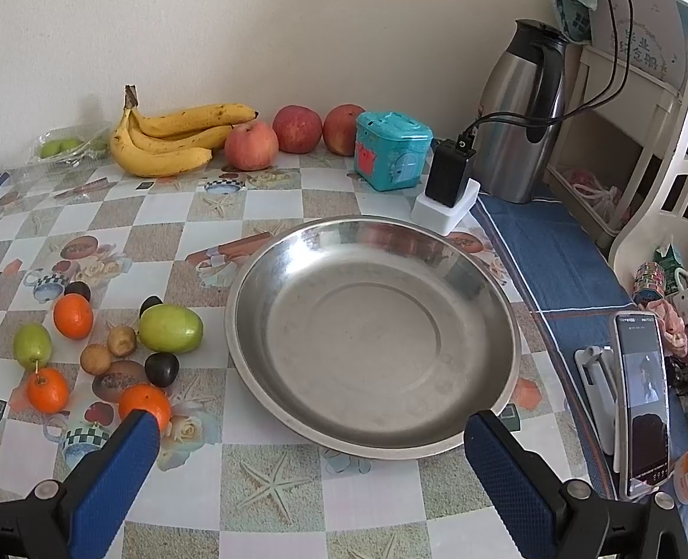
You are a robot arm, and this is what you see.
Prompt: what depth is the plain cream wall at [251, 11] at
No need to be exact.
Response: 17 in.

Prompt: What's the camera depth reading for the surface at [356, 195]? No need to be exact.
Response: 17 in.

Prompt: Distance from camera to the surface at [587, 158] minus distance to the surface at [180, 106]: what is it? No need to be exact.
Response: 4 in.

Prompt: What depth would a depth sensor at the camera report for the surface at [564, 315]? No need to be exact.
Response: 13 in.

Prompt: Out of the surface at [540, 488] and the surface at [518, 379], which one is the farther away?
Response: The surface at [518, 379].

